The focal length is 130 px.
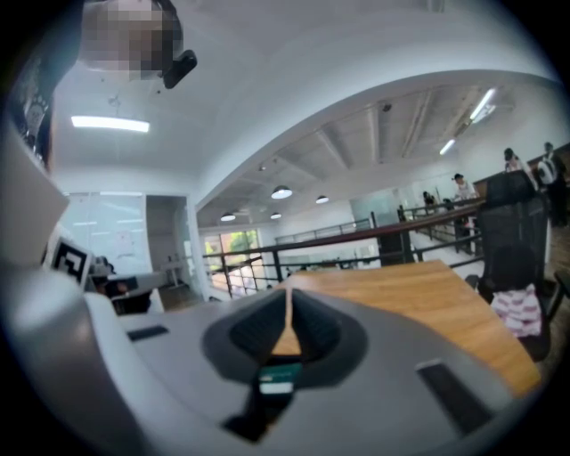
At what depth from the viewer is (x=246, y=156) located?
1.67 m

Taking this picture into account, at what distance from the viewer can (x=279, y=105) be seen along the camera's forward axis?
1330 millimetres

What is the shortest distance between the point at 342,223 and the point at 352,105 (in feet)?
19.94

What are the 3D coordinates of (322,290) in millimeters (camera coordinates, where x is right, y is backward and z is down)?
(184, -664, 362)

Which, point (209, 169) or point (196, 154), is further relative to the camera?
point (196, 154)

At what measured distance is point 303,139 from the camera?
3.66 m

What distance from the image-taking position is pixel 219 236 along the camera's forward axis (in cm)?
585.4

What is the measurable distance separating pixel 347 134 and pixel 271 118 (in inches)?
136.93

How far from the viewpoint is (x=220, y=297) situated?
236.8 centimetres

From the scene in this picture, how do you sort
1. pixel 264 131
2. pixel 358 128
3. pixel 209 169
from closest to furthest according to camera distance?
pixel 264 131 < pixel 209 169 < pixel 358 128

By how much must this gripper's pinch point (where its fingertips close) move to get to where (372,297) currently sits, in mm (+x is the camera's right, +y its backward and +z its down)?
(368, -371, 263)

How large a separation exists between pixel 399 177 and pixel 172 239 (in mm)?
8496

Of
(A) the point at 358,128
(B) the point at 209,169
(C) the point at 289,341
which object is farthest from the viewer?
(A) the point at 358,128

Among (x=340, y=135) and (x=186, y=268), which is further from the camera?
(x=340, y=135)

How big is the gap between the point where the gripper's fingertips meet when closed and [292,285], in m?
0.82

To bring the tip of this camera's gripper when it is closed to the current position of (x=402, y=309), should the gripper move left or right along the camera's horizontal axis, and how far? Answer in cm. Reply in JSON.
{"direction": "right", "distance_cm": 40.5}

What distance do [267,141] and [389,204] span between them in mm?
6752

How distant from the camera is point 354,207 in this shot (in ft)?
21.60

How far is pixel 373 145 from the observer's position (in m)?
4.13

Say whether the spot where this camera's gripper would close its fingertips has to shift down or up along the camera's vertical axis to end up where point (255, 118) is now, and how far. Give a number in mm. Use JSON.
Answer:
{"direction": "up", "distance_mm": 1539}

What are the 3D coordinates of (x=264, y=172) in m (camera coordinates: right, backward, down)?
(-0.956, -5.005, -2.008)

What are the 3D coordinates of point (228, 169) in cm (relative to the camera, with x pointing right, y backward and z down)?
(-94.8, -192.8, -85.2)

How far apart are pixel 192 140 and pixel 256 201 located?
484.0cm

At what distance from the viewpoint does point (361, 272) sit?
766mm

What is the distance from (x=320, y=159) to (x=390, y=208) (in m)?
4.25

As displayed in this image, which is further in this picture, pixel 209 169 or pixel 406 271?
pixel 209 169

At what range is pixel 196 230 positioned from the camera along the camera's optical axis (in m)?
2.60
